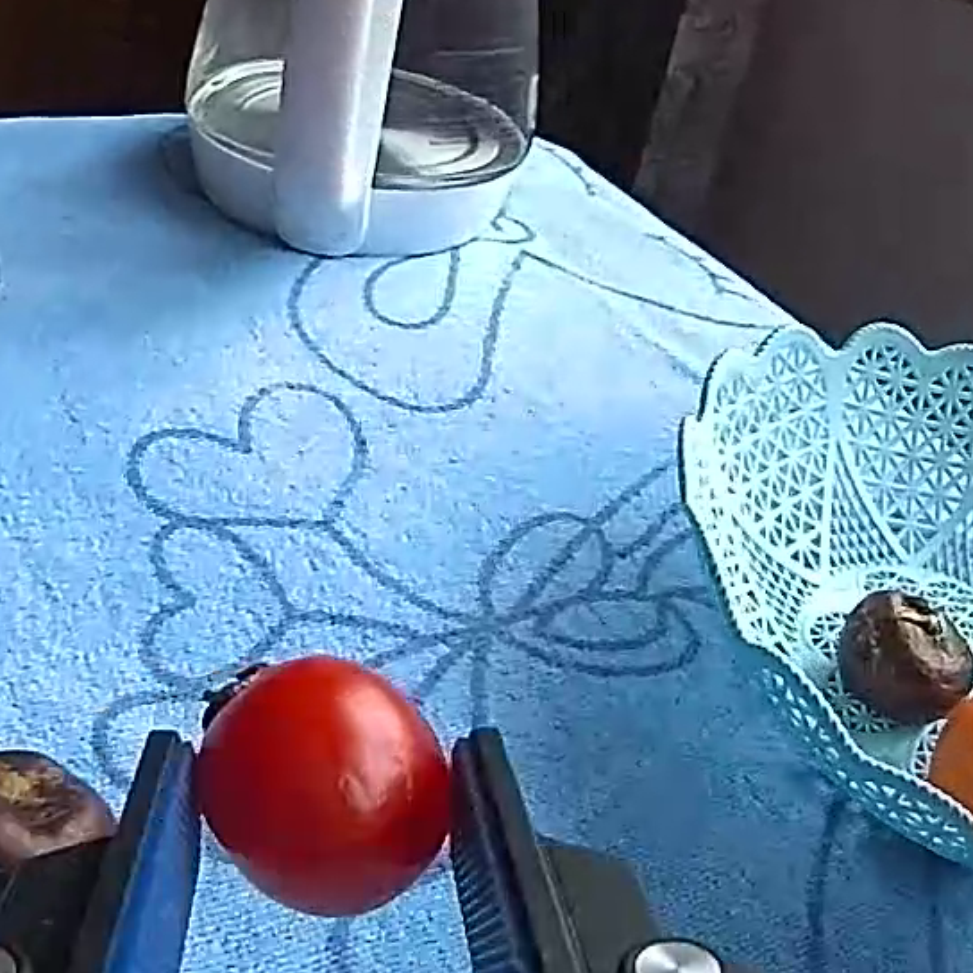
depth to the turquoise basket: 33.5 cm
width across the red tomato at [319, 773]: 2.6 cm
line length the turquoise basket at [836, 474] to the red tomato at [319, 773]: 28.2 cm
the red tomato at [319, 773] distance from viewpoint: 11.3 cm
